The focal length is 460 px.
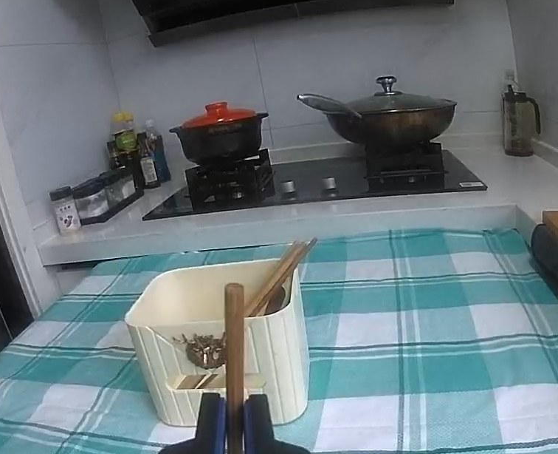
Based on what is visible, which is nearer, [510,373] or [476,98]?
[510,373]

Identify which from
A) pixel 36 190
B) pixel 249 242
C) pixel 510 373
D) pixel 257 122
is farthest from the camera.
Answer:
pixel 257 122

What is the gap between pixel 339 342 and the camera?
535 millimetres

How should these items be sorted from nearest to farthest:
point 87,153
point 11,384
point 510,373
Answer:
1. point 510,373
2. point 11,384
3. point 87,153

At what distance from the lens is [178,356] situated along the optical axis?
394 millimetres

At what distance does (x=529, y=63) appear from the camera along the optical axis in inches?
41.69

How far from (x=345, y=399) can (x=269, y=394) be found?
3.44 inches

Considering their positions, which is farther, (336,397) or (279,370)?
(336,397)

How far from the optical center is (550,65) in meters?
0.922

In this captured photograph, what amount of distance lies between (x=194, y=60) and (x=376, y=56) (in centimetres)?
54.8

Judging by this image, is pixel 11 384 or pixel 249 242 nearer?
pixel 11 384

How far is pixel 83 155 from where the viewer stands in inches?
46.64

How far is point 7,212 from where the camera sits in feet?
2.860

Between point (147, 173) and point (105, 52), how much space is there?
1.466 ft

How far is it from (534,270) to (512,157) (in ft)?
1.935

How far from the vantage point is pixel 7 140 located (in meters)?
0.878

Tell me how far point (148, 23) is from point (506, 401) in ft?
4.166

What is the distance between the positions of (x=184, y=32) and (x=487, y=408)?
121.7cm

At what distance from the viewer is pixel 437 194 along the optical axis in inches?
34.10

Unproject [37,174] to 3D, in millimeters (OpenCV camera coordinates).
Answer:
(-576, -142, 981)

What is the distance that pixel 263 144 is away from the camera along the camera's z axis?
1399mm

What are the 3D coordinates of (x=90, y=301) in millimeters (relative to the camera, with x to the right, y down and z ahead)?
(-338, 129, 759)

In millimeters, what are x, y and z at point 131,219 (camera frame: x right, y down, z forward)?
(-345, -23, 1032)
